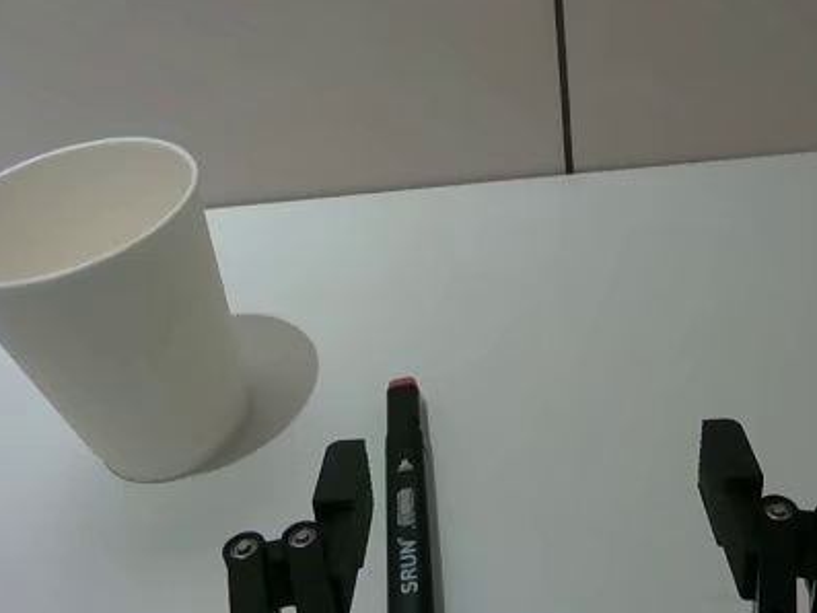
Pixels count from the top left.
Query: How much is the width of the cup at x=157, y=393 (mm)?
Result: Something like 78 mm.
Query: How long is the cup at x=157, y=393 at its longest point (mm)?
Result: Maybe 124 mm.
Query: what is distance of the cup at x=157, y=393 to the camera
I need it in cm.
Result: 27.7 cm, roughly.
